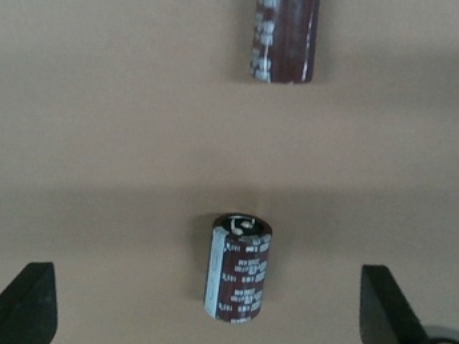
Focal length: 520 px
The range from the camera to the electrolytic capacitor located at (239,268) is 24.8 cm.
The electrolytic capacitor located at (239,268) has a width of 2.9 cm.
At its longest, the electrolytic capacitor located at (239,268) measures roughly 5.2 cm.
